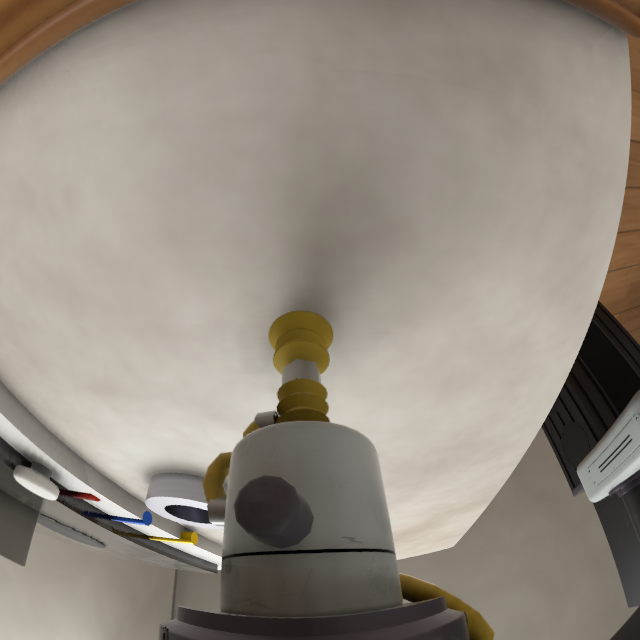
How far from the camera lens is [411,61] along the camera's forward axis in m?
0.06

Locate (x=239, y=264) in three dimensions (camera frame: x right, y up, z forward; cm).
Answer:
(-2.6, 1.8, 10.2)

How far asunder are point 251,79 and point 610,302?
7.100 feet

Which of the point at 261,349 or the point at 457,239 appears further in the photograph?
the point at 261,349

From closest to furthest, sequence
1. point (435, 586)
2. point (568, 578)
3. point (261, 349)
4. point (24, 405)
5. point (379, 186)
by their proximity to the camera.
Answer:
1. point (435, 586)
2. point (379, 186)
3. point (261, 349)
4. point (24, 405)
5. point (568, 578)

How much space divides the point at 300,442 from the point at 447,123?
0.09m

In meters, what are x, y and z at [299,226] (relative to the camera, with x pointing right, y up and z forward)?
(-0.006, 0.029, 0.095)

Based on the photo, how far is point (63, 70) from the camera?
53 mm

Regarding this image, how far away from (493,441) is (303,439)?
7.59 inches

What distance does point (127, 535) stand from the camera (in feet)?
0.82

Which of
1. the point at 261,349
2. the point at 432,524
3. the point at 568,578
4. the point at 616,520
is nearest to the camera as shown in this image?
the point at 261,349

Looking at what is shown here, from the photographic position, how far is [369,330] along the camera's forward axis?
122 millimetres

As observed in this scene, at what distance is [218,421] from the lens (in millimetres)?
156

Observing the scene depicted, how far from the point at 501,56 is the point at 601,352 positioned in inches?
32.19

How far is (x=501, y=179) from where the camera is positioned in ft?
0.28

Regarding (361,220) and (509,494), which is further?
(509,494)

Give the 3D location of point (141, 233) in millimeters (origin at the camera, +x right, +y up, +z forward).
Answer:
(-59, 29, 91)

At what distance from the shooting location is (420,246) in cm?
10.1

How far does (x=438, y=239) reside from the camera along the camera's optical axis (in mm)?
100

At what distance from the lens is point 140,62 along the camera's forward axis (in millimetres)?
58

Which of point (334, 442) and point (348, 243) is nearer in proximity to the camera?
point (334, 442)

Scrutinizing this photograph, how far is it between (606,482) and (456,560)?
1358 mm

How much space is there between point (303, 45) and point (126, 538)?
0.42 metres
